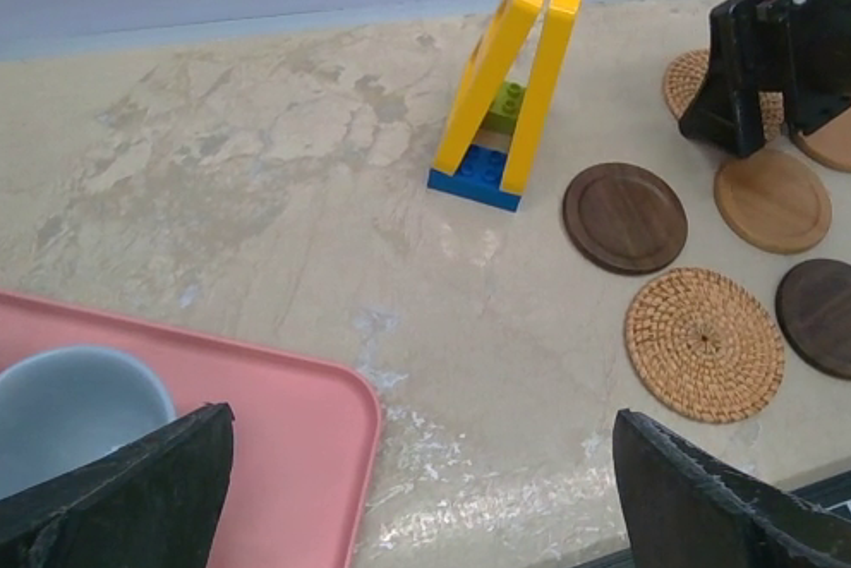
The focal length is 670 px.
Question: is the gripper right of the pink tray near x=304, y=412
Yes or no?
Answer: yes

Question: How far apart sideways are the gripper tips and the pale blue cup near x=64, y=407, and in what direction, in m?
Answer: left: 0.173

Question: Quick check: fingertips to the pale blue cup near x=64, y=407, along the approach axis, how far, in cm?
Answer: 9.2

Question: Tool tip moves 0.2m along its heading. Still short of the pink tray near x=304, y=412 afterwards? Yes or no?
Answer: no

